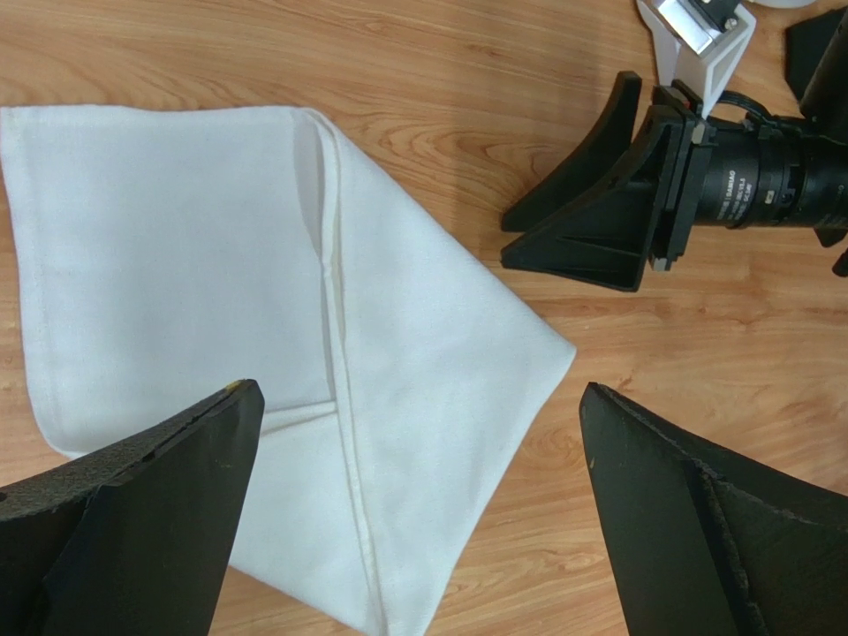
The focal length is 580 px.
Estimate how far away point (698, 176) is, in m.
0.29
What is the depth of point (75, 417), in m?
0.28
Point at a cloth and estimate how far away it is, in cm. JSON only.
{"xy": [232, 254], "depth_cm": 31.4}
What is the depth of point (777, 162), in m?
0.30
